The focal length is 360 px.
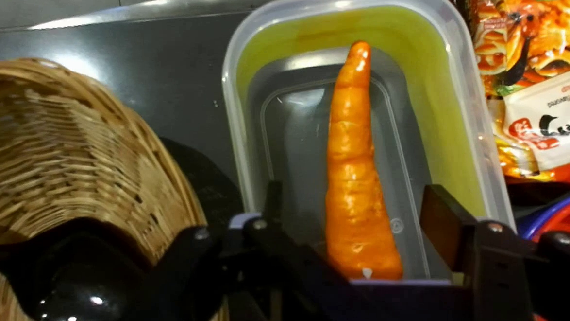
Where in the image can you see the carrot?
(353, 171)

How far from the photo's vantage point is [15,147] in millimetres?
172

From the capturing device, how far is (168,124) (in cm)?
21.4

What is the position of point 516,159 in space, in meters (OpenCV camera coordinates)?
(0.124, 0.000, 0.189)

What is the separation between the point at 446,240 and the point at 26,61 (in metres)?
0.18

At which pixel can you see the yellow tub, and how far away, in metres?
[437,112], 0.197 metres

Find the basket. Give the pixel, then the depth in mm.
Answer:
[87,151], 180 mm

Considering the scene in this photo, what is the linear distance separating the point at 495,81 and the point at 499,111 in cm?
1.9

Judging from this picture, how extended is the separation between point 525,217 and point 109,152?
0.810 ft

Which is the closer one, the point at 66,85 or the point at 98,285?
the point at 66,85

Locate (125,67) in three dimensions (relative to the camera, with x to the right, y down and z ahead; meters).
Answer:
(-0.095, -0.055, 0.215)

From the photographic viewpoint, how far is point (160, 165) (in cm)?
14.7

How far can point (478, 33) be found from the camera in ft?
0.62

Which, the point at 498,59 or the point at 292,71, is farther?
the point at 292,71

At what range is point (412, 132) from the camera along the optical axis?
22.9 cm

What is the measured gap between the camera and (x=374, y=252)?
0.16m

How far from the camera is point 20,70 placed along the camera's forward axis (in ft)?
0.45

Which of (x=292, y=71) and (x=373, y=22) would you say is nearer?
(x=373, y=22)

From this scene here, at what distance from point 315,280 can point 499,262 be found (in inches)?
1.98

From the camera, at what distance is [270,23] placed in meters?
0.19
